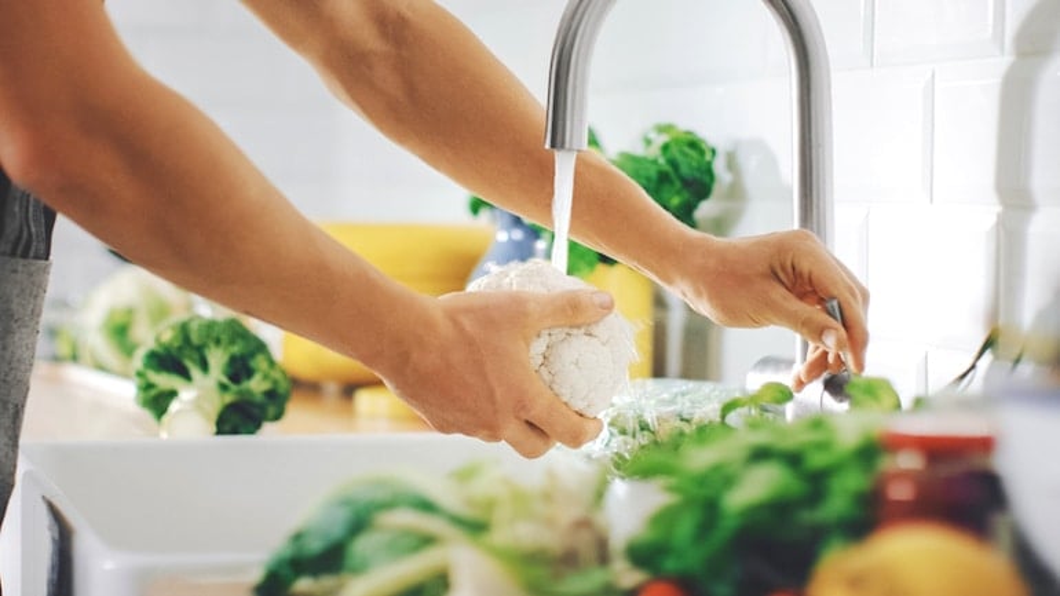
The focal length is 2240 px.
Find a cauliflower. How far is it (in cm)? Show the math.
Pixel: (570, 347)
Edges: (510, 263), (614, 394)
Span in pixels = sqrt((614 - 510)^2 + (394 - 263)^2) = 167 px
Physical span: about 11.4 cm
Depth = focal length * physical span / span in pixels = 2240 * 11.4 / 167 = 152.9 cm
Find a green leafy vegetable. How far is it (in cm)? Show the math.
Pixel: (655, 172)
Edges: (474, 214), (713, 150)
Span in pixels = sqrt((713 - 474)^2 + (214 - 150)^2) = 247 px
Physical span: about 22.7 cm
Depth = focal length * physical span / span in pixels = 2240 * 22.7 / 247 = 205.9 cm
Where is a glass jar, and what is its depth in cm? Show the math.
Pixel: (942, 474)
Edges: (884, 432), (1008, 531)
Span in pixels = sqrt((1008 - 884)^2 + (531 - 432)^2) = 159 px
Physical span: about 7.7 cm
Depth = focal length * physical span / span in pixels = 2240 * 7.7 / 159 = 108.5 cm
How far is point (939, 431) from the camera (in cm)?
110.4
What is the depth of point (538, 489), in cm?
112.8
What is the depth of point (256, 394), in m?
2.22
